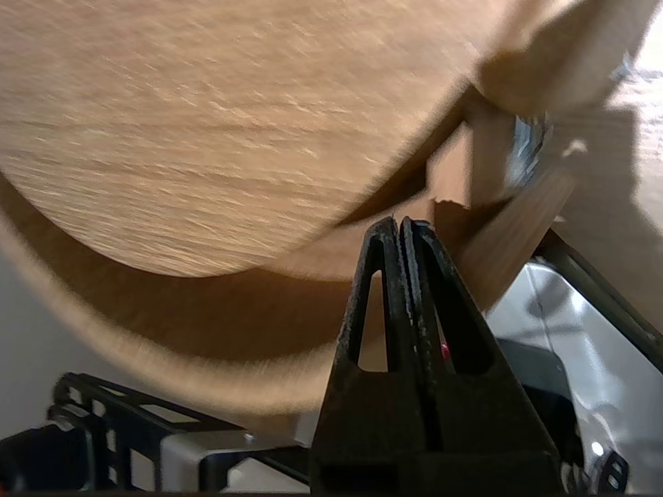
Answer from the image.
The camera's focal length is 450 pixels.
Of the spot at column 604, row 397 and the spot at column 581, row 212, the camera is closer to the spot at column 604, row 397.
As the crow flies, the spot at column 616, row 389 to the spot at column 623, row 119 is 36.5cm.
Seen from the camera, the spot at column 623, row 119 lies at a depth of 58.1cm.
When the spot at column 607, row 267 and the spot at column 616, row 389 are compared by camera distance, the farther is the spot at column 607, row 267.
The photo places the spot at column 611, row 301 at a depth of 44.4cm.
